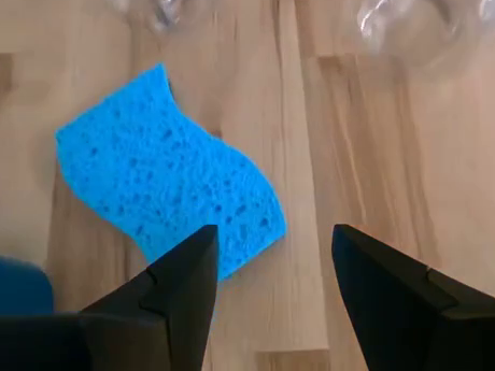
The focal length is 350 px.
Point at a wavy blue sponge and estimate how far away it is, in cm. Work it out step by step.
Position in the image: (168, 185)
Opposite edges: (96, 106), (245, 263)
Span in the image = √((245 - 96)² + (263 - 106)²) = 216 px
Actual span ≈ 10.6 cm
Depth = focal length · actual span / span in the image = 350 · 10.6 / 216 = 17.2 cm
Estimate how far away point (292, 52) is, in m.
0.190
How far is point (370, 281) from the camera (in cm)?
8.0
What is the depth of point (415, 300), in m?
0.063
